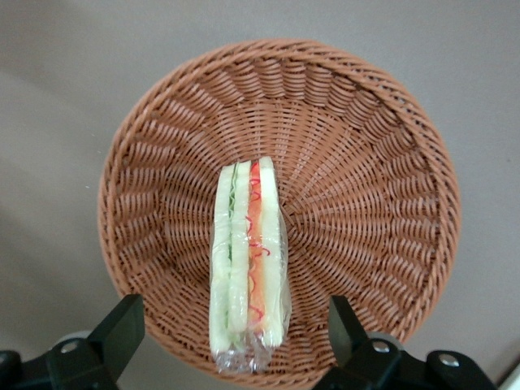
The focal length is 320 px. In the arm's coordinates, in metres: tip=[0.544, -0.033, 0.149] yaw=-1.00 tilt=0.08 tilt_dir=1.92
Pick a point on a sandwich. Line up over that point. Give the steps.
Sandwich: at (248, 259)
Spot straight below the gripper: (250, 264)
Error right in the image ≈ -0.002 m
Error up in the image ≈ 0.002 m
Image right, in the arm's axes = (cos(yaw), sin(yaw)) = (cos(-1.00), sin(-1.00)) = (0.540, -0.841)
Image up, in the arm's axes = (-sin(yaw), cos(yaw)) = (0.841, 0.540)
Move = error right × image right + error up × image up = -0.002 × (0.540, -0.841) + 0.002 × (0.841, 0.540) = (0.001, 0.003) m
New position = tip + move = (0.544, -0.033) + (0.001, 0.003) = (0.545, -0.030) m
Distance to move = √(0.001² + 0.003²) = 0.003 m
Lined up to begin with (within 0.02 m)? 0.003 < 0.02, so yes
